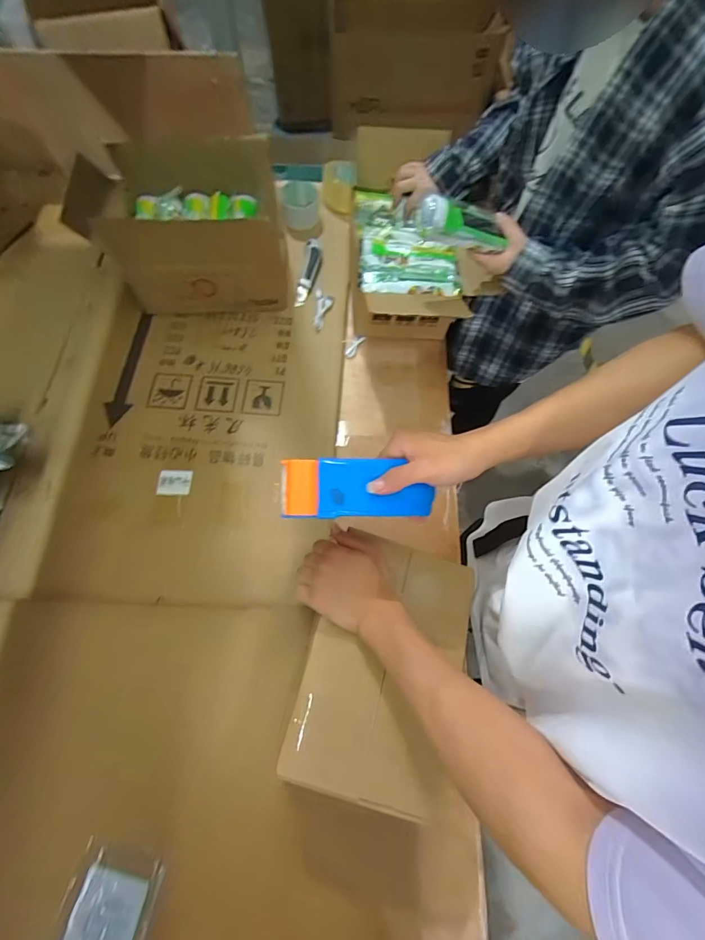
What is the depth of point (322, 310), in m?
0.776
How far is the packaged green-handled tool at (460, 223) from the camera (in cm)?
58.6
